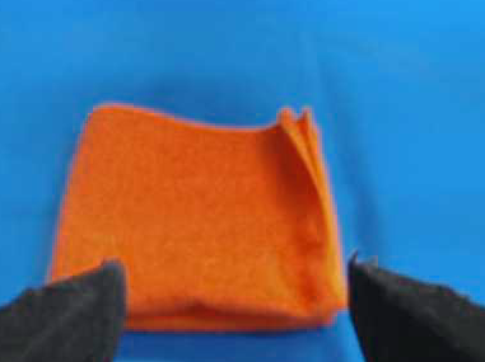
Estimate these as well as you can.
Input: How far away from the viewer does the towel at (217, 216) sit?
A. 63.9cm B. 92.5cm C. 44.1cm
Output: C.
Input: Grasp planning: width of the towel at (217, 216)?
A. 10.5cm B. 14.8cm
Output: B.
